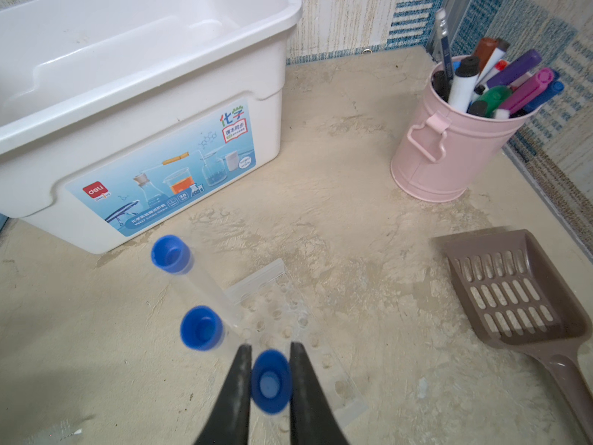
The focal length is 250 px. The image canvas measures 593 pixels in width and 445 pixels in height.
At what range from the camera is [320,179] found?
1.130 ft

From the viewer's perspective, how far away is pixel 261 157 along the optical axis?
0.330 m

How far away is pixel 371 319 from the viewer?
0.850ft

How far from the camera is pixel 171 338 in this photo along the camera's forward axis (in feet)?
0.803

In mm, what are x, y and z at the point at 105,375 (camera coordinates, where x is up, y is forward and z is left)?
(-140, 227, 187)

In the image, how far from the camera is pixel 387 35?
1.675 ft

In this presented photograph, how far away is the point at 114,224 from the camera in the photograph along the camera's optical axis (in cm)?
25.5

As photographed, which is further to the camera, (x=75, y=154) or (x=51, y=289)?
(x=51, y=289)

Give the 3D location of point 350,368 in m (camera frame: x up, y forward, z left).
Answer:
(-0.125, 0.238, -0.048)

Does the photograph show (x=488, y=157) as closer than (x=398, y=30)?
Yes

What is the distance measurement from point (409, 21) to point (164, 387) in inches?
26.26

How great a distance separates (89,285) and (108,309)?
0.043m

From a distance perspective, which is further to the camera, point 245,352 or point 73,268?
point 73,268

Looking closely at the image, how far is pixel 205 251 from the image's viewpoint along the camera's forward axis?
0.955 feet

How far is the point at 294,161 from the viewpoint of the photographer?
0.359m

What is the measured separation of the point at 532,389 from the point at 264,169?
337 millimetres

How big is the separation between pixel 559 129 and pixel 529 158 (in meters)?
0.048
